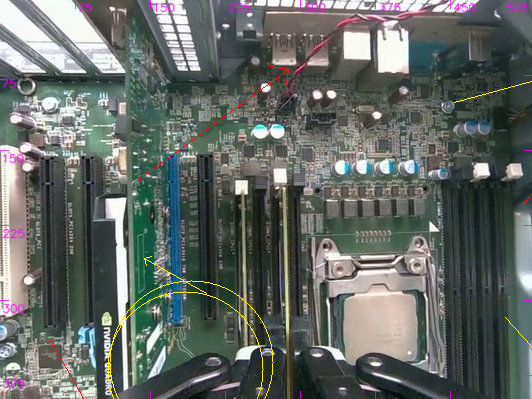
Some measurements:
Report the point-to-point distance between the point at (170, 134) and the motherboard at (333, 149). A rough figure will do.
Close to 0.09 metres.
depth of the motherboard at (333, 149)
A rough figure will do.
Its depth is about 0.19 metres.
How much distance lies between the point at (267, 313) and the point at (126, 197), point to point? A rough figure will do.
Roughly 0.10 metres.
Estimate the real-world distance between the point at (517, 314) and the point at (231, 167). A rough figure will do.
My estimate is 0.20 metres.
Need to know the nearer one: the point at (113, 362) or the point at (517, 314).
Should be the point at (113, 362).
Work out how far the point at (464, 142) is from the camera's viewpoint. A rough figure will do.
0.20 metres.
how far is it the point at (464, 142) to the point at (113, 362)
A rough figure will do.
I get 0.22 metres.
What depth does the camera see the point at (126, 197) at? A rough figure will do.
I'd estimate 0.12 metres.
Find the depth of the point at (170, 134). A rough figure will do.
Its depth is about 0.18 metres.
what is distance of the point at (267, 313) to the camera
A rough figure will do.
It's about 0.18 metres away.
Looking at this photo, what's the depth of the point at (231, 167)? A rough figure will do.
Roughly 0.19 metres from the viewpoint.
